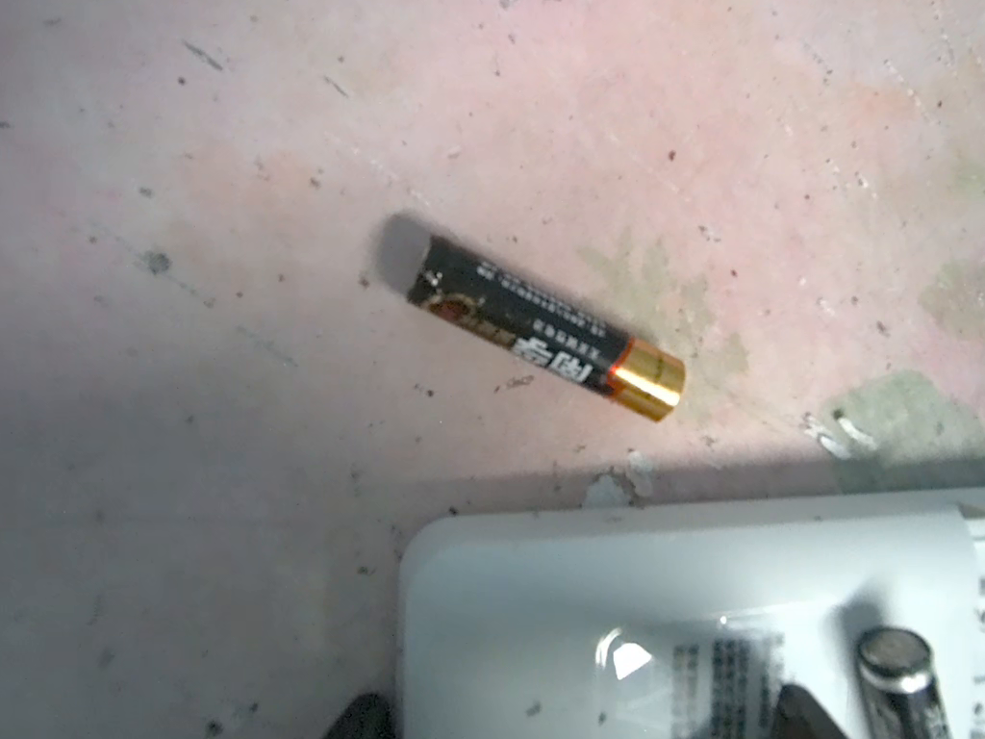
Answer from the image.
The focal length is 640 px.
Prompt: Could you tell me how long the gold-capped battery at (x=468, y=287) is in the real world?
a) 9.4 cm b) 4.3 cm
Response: b

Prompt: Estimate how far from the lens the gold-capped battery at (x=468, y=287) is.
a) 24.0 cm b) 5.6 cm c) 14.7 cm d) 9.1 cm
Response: d

